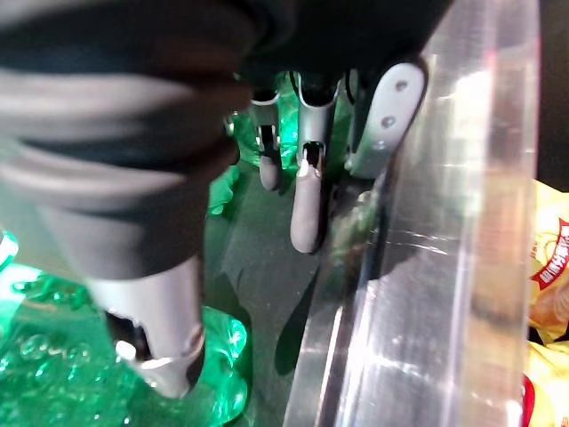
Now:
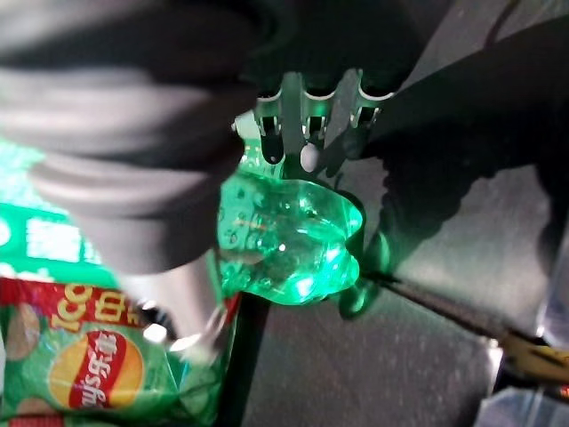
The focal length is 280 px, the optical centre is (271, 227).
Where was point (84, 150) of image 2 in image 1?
on the gripper
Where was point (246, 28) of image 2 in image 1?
on the gripper
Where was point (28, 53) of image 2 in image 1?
on the gripper
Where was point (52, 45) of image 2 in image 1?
on the gripper
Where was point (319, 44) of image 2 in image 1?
on the gripper
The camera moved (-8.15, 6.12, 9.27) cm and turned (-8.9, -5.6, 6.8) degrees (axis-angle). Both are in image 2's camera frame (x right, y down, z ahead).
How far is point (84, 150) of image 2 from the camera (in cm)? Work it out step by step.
Match in image 1: it moves with the camera, so can't triangulate
Estimated depth ~ 5.0 cm
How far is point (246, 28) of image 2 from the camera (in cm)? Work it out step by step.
Match in image 1: it moves with the camera, so can't triangulate
Estimated depth ~ 5.1 cm
